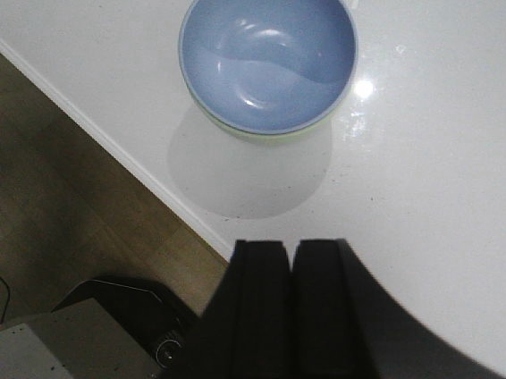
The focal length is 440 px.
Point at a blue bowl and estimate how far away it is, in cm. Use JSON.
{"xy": [266, 38], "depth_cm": 39.3}
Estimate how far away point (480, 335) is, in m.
0.327
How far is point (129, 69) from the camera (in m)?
0.414
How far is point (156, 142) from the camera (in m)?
0.386
